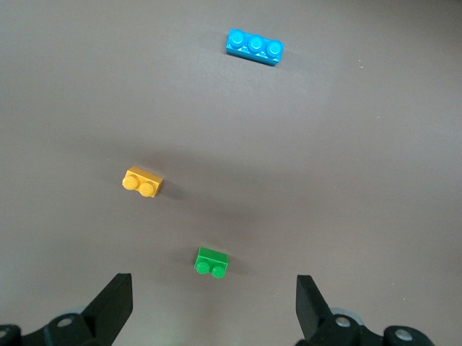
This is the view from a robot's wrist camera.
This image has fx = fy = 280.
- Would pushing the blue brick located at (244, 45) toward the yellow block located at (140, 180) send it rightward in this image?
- no
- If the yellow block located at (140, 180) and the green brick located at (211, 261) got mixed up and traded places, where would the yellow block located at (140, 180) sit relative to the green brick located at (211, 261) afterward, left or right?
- right
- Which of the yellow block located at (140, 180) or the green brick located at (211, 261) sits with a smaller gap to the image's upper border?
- the yellow block
